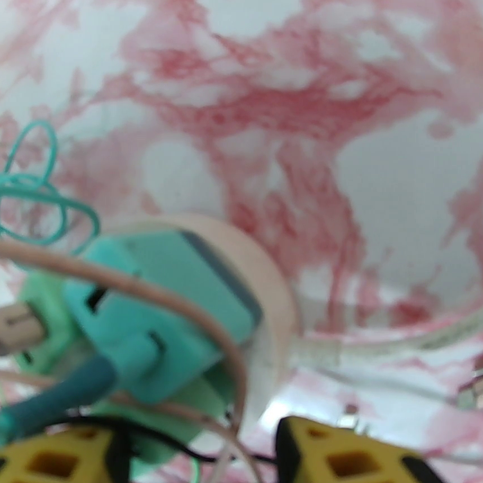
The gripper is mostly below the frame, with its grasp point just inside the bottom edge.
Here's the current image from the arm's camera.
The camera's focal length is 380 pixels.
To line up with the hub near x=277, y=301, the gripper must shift right.
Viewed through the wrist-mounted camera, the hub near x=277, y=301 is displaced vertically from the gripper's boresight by 1.1 cm up.
